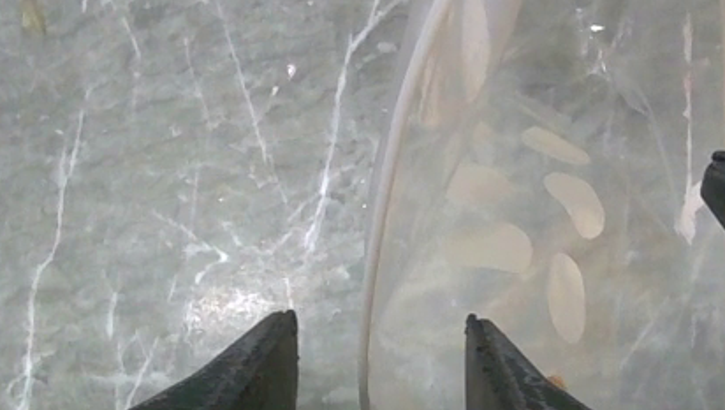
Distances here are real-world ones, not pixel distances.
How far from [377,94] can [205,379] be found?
285mm

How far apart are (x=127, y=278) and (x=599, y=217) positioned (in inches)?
9.98

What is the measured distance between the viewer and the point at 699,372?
0.397 metres

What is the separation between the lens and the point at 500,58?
36.8cm

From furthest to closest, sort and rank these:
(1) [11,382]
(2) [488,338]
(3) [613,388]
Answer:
(1) [11,382] > (3) [613,388] > (2) [488,338]

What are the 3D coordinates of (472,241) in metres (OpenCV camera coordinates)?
(0.058, 0.019, 0.393)

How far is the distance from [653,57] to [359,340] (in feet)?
0.682

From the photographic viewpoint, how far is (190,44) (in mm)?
384

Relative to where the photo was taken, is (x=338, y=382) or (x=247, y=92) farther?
(x=338, y=382)

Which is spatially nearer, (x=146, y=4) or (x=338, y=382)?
(x=146, y=4)

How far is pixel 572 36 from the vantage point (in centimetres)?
36.3

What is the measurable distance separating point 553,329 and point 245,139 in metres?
0.190

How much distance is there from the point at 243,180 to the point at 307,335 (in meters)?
0.091

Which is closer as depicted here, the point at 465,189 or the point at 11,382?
the point at 465,189

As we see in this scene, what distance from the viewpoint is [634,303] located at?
15.43 inches

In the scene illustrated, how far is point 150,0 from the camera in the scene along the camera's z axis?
381 millimetres

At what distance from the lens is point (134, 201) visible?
0.408 meters

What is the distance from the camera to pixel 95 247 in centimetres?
41.7

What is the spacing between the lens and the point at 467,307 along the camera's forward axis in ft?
1.321

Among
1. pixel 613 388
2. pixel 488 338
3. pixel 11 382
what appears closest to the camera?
pixel 488 338

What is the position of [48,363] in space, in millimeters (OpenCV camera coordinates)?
(-177, 90, 438)

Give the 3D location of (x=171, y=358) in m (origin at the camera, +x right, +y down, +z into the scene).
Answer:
(-0.106, 0.086, 0.429)

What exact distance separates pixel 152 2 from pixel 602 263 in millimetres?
261
